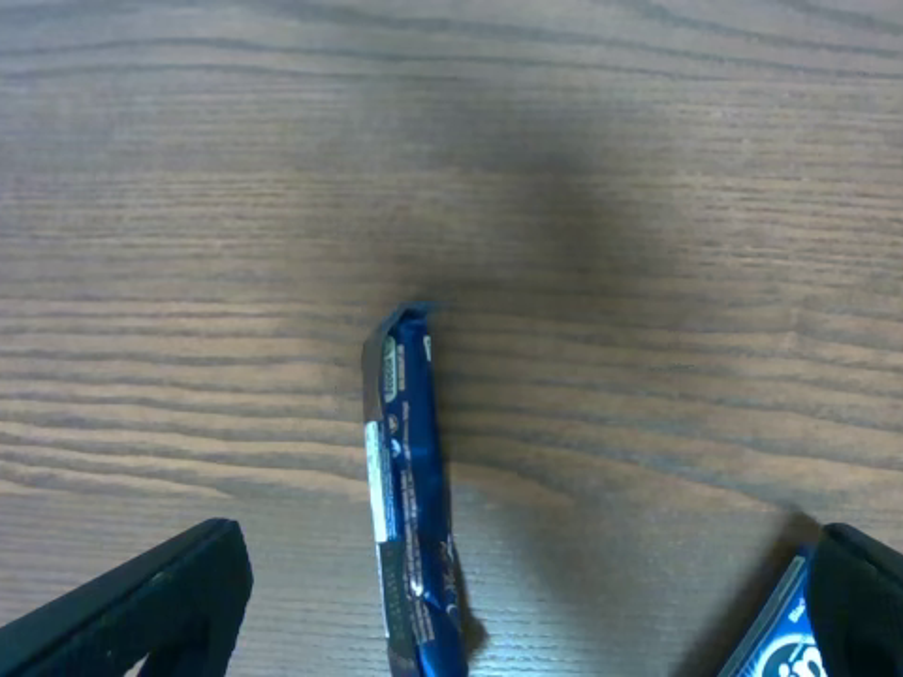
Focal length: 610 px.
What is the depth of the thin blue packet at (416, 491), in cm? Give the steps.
Physical size ≈ 2.8 cm
Edge pixels: (371, 496), (448, 489)
Size in pixels = √((448 - 371)² + (496 - 489)²) = 77 px
Distance from the camera = focal length × physical size / size in pixels = 610 × 2.8 / 77 = 22.2 cm
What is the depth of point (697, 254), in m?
0.260
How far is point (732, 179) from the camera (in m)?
0.269
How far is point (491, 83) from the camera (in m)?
0.285
